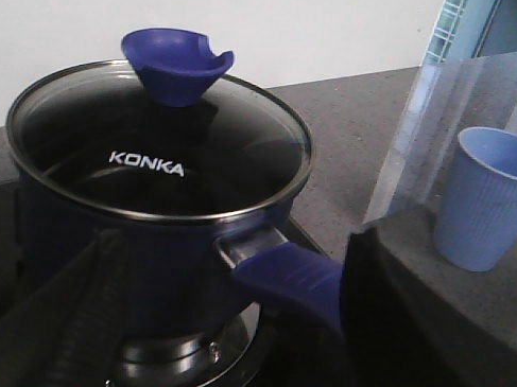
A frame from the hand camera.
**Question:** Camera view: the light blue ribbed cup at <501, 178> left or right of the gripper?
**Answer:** Going by the photo, right.

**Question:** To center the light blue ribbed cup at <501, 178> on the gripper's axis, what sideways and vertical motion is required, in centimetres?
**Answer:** You'd move 20.2 cm right and 11.0 cm down.

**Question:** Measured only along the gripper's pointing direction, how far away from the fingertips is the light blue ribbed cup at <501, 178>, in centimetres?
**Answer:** About 25.8 cm.

